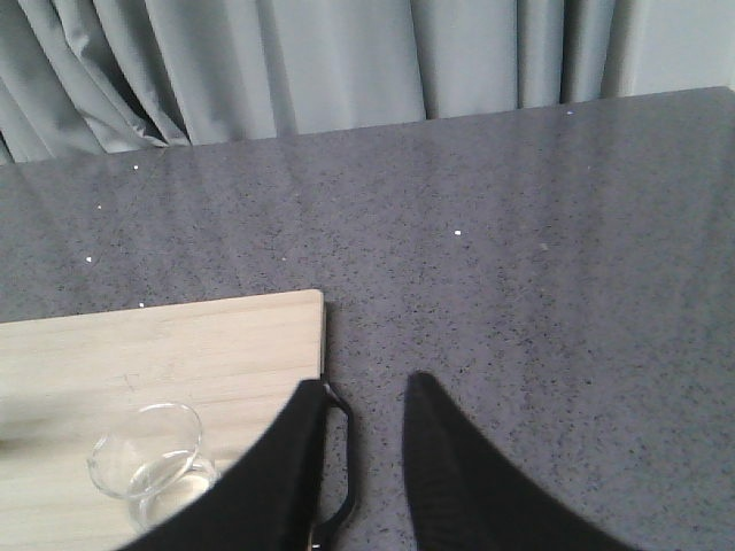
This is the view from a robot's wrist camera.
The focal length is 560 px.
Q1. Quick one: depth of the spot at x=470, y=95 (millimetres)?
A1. I'd say 674 mm.

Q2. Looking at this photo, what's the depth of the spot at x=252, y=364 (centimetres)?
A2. That's 37.0 cm.

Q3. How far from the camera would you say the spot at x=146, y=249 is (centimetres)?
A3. Roughly 53.0 cm from the viewpoint.

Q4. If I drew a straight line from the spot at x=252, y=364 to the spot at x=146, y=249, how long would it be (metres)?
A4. About 0.222 m apart.

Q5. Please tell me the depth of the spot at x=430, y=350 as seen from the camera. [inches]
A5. 15.2 in from the camera.

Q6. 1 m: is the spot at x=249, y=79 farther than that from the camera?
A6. no

